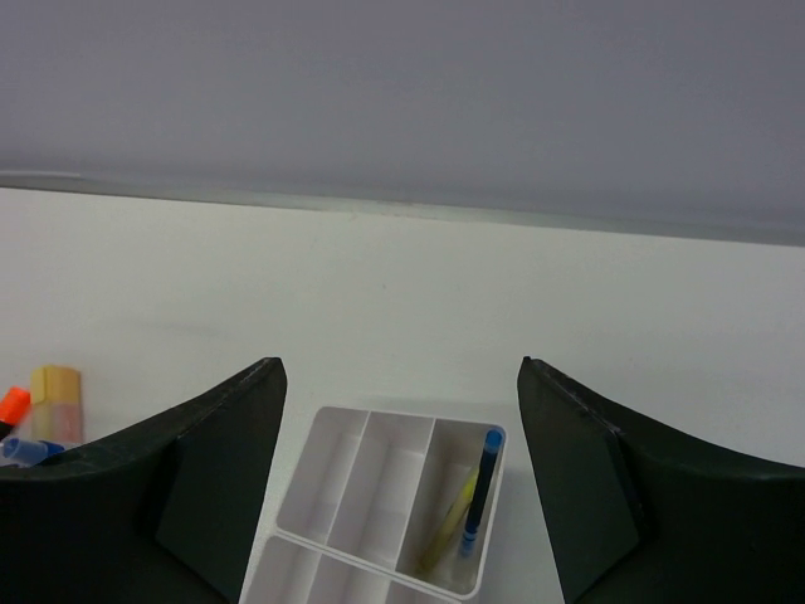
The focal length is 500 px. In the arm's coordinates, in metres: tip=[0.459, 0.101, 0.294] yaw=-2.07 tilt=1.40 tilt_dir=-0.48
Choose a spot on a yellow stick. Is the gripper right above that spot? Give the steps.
Yellow stick: pixel (447, 527)
Where the gripper would land: (447, 508)
Gap right in the image ≈ 0.000 m
Gap up in the image ≈ -0.015 m
Image right, in the arm's axes = (cos(yaw), sin(yaw)) = (cos(-2.07), sin(-2.07)) = (-0.479, -0.878)
Image up, in the arm's axes = (-sin(yaw), cos(yaw)) = (0.878, -0.479)
Move = gap right × image right + gap up × image up = 0.000 × (-0.479, -0.878) + (-0.015) × (0.878, -0.479) = (-0.013, 0.007) m
Goal = tip + move = (0.459, 0.101) + (-0.013, 0.007) = (0.446, 0.108) m
Distance to move = √((-0.013)² + 0.007²) = 0.015 m
Lined up (within 0.02 m)? 0.015 < 0.02, so yes
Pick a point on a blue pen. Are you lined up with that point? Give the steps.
Blue pen: pixel (481, 492)
Where the gripper would land: (447, 508)
Gap right in the image ≈ 0.025 m
Gap up in the image ≈ 0.001 m
Image right, in the arm's axes = (cos(yaw), sin(yaw)) = (cos(-2.07), sin(-2.07)) = (-0.479, -0.878)
Image up, in the arm's axes = (-sin(yaw), cos(yaw)) = (0.878, -0.479)
Move = gap right × image right + gap up × image up = 0.025 × (-0.479, -0.878) + 0.001 × (0.878, -0.479) = (-0.011, -0.022) m
Goal = tip + move = (0.459, 0.101) + (-0.011, -0.022) = (0.448, 0.079) m
Distance to move = √((-0.011)² + (-0.022)²) = 0.025 m
Lined up (within 0.02 m)? 0.025 ≥ 0.02, so no
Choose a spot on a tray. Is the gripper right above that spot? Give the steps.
Tray: pixel (328, 471)
Where the gripper would land: (447, 508)
Gap right in the image ≈ -0.098 m
Gap up in the image ≈ 0.033 m
Image right, in the arm's axes = (cos(yaw), sin(yaw)) = (cos(-2.07), sin(-2.07)) = (-0.479, -0.878)
Image up, in the arm's axes = (-sin(yaw), cos(yaw)) = (0.878, -0.479)
Move = gap right × image right + gap up × image up = -0.098 × (-0.479, -0.878) + 0.033 × (0.878, -0.479) = (0.076, 0.070) m
Goal = tip + move = (0.459, 0.101) + (0.076, 0.070) = (0.535, 0.171) m
Distance to move = √(0.076² + 0.070²) = 0.103 m
Lined up (within 0.02 m)? 0.103 ≥ 0.02, so no
